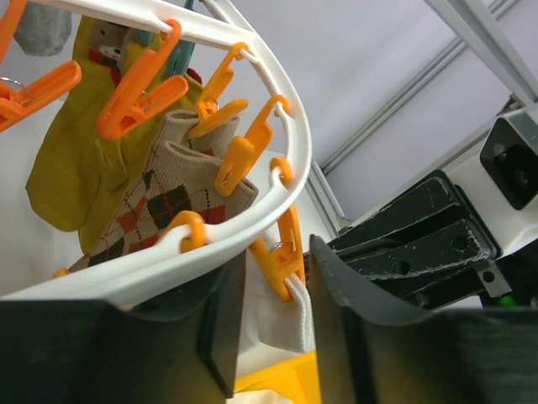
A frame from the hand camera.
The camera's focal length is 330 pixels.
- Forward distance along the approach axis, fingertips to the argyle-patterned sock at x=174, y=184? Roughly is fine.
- 4 centimetres in the pointing direction.
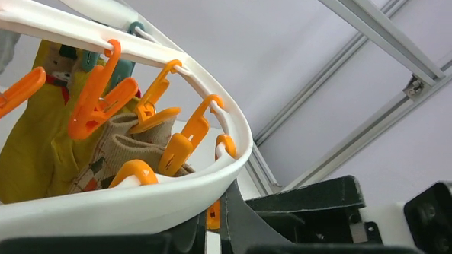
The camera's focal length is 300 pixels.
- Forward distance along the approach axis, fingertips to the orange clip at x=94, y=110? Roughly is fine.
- 5 centimetres in the pointing direction.
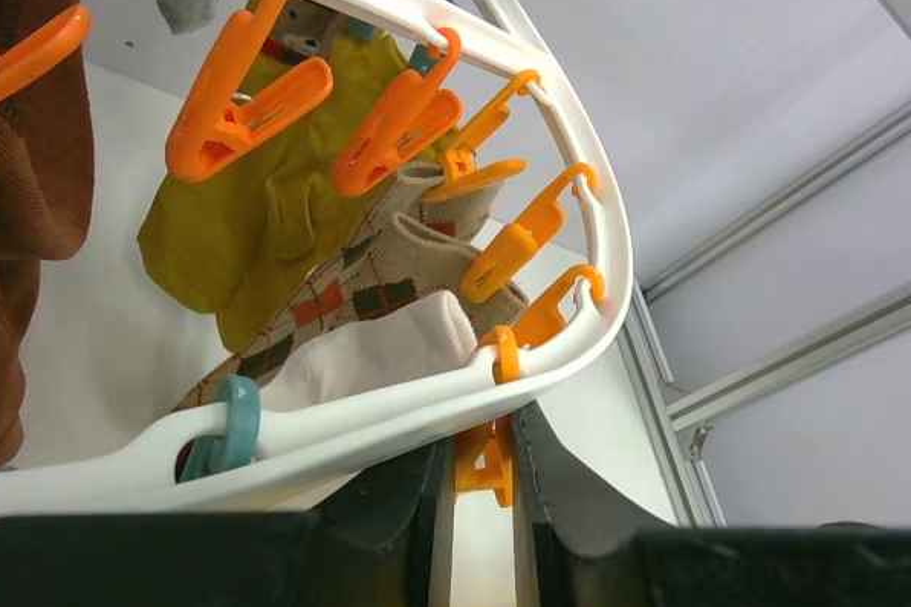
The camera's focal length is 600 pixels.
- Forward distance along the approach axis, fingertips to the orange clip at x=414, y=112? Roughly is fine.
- 11 centimetres in the pointing direction.
